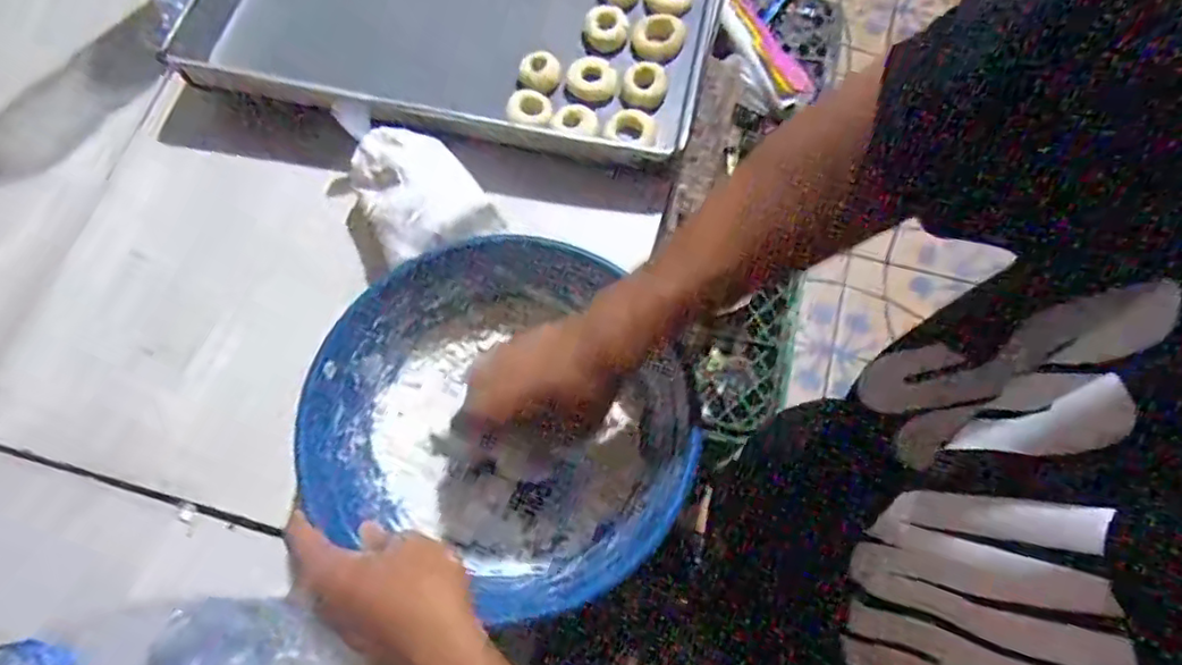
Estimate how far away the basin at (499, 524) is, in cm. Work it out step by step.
Edge pixels: (292, 438), (702, 438)
True size ≈ 29.9 cm
Size in pixels = 702 - 292 = 410 px
Focal length ≈ 670 px
Distance = focal length * true size / size in pixels = 670 * 29.9 / 410 = 48.9 cm
